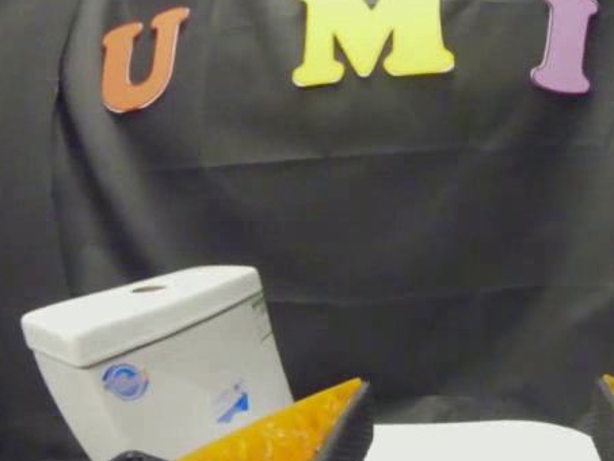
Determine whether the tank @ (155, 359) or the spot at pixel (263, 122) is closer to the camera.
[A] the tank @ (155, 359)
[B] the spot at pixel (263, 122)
[A]
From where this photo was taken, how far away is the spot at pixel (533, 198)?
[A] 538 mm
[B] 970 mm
[B]
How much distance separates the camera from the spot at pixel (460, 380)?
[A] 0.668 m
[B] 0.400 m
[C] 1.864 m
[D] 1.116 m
[D]
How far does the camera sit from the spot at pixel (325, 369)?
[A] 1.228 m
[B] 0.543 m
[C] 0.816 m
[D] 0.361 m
[A]
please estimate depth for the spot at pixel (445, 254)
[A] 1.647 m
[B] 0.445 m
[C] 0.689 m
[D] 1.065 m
[D]
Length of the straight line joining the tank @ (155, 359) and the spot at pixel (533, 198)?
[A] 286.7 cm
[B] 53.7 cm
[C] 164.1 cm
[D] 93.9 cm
[D]
